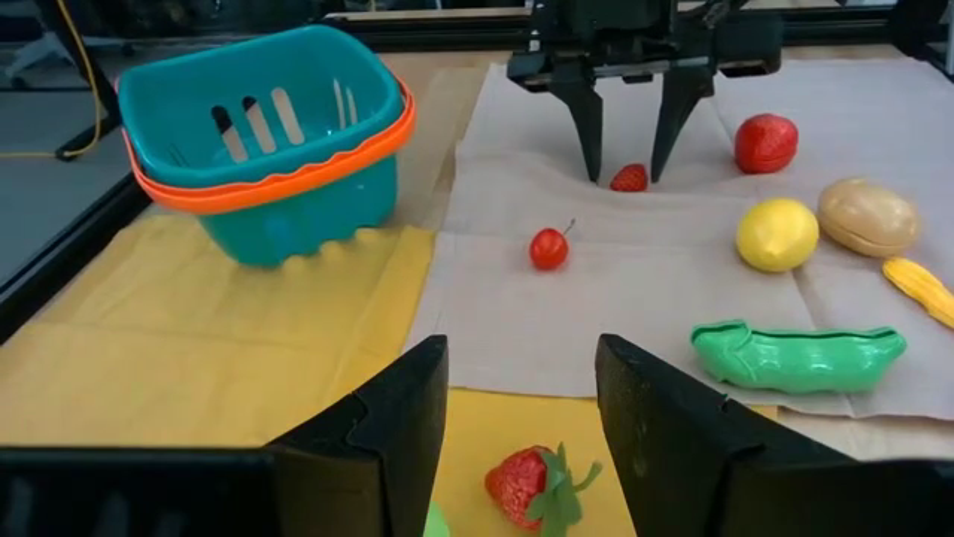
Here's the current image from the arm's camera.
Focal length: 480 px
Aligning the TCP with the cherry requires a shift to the right.
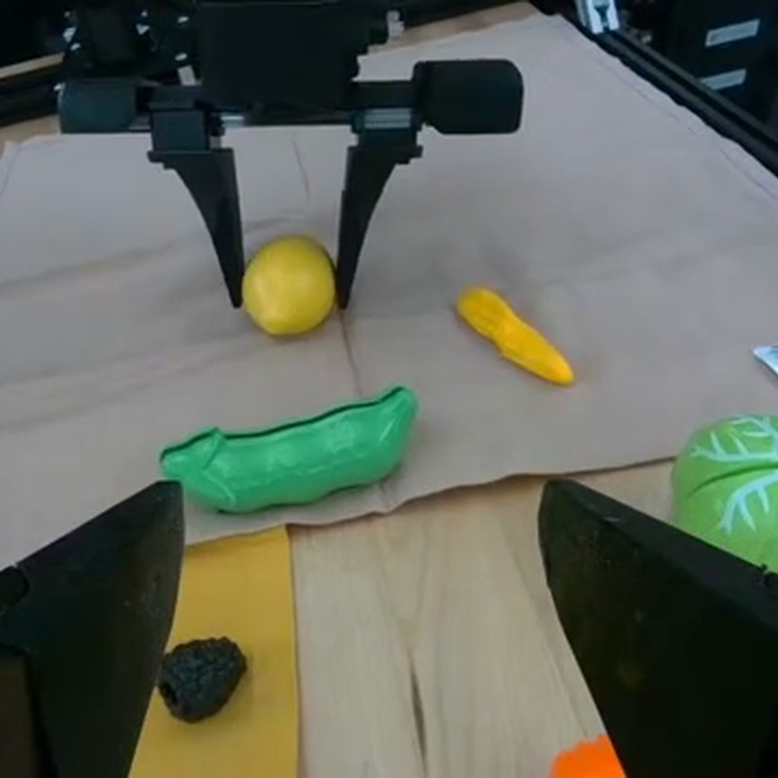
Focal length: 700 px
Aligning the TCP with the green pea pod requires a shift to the left.
